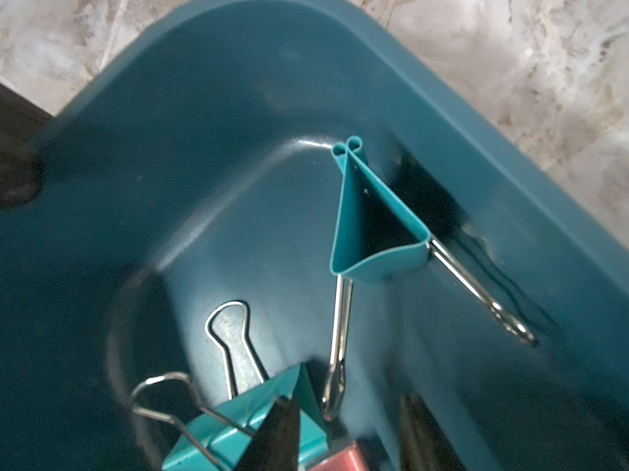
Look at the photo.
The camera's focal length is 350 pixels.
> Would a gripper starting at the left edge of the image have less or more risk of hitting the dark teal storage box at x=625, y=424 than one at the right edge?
Less
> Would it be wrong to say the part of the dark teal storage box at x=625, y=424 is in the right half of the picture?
No
